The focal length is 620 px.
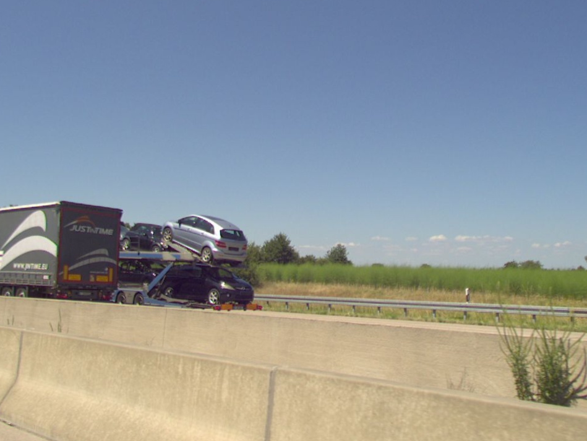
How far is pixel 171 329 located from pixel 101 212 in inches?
572

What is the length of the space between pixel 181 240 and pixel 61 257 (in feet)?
16.7

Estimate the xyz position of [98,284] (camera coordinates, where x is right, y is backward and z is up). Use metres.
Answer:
(-6.76, -21.37, -2.18)

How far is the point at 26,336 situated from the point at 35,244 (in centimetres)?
1422

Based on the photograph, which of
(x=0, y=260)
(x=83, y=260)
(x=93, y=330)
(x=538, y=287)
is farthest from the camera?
(x=538, y=287)

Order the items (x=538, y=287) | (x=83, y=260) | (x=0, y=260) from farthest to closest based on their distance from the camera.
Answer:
1. (x=538, y=287)
2. (x=0, y=260)
3. (x=83, y=260)

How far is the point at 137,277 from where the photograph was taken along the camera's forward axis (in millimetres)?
22398

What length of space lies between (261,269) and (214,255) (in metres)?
1.95

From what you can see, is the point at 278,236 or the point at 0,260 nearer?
the point at 278,236

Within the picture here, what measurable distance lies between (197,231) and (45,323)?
47.6 feet

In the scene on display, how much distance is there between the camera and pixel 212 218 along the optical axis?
24.4 meters

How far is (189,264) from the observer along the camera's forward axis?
2469cm

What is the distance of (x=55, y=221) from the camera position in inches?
903

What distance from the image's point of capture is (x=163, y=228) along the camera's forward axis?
23.0m

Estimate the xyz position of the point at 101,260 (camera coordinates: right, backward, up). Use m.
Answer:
(-6.67, -21.45, -1.36)

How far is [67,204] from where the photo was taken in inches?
880

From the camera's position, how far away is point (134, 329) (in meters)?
8.56

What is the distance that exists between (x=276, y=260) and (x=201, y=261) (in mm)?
3004

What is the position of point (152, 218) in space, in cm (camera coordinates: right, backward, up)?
(-525, -2297, 5)

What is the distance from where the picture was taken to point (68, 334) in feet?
32.1

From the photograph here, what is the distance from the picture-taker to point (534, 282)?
31826mm

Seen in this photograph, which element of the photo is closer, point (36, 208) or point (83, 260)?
point (83, 260)
